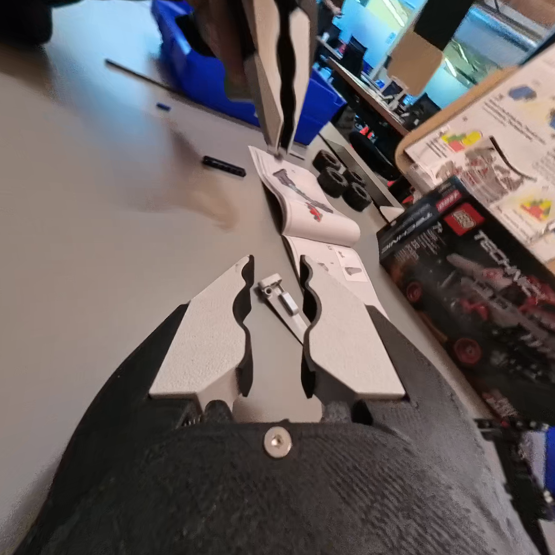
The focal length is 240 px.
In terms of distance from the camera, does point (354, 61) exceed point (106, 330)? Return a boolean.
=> true
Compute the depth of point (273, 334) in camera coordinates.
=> 19.5 cm
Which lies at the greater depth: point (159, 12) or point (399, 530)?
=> point (159, 12)
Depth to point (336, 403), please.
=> 5.9 cm
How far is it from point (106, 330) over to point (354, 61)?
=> 498.7 cm
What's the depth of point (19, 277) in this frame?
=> 12.9 cm
